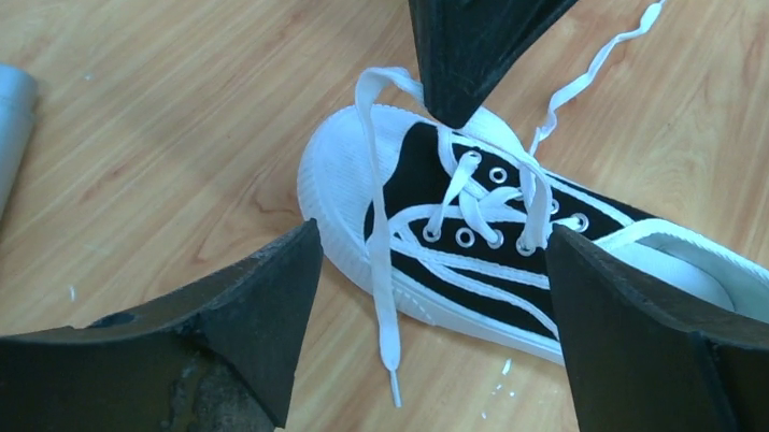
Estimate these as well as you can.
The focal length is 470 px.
<question>If you swept your eyes down from the top edge of the picture, which of the silver cylinder @ (x=3, y=83) or the shoe @ (x=441, y=254) would you come to first?</question>
<answer>The silver cylinder</answer>
<question>If a level laser beam moves upward across the image from its bottom, which of the silver cylinder @ (x=3, y=83) or the shoe @ (x=441, y=254) does it cross first?</question>
<answer>The shoe</answer>
<question>Someone behind the camera has a finger on the shoe @ (x=441, y=254). Should I tell them to slide it right or left to reach the silver cylinder @ (x=3, y=83)?</question>
<answer>Left</answer>
<question>Facing the camera, which way do I nudge the silver cylinder @ (x=3, y=83) so it gets nearer the shoe @ (x=441, y=254), my right or left?</question>
<answer>Left</answer>
